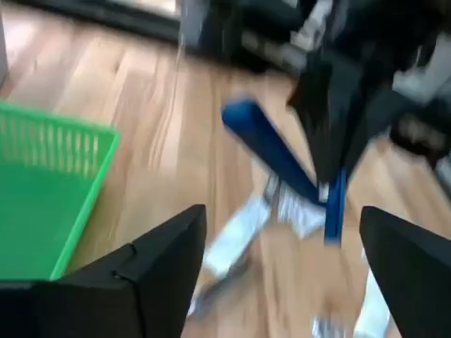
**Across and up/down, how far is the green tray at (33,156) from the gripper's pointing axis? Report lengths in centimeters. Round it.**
left: 20 / down: 2

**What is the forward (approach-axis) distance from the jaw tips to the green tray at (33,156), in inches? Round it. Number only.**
6

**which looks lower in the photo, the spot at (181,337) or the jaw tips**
the spot at (181,337)

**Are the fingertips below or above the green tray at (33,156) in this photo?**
below

